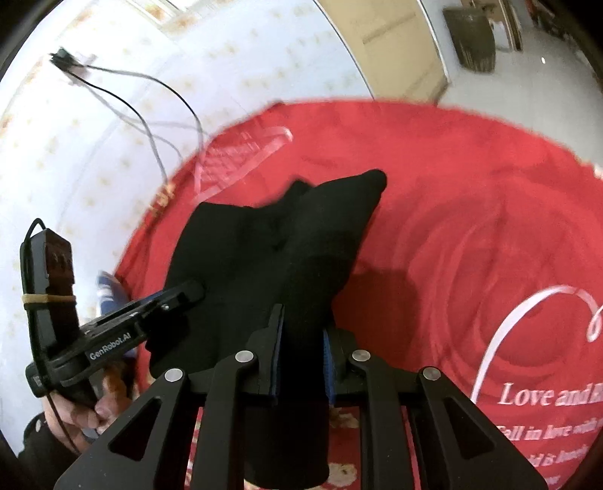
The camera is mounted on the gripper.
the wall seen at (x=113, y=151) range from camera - 0.34 metres
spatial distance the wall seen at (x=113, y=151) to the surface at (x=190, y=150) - 0.19 metres
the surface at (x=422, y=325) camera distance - 0.13 metres
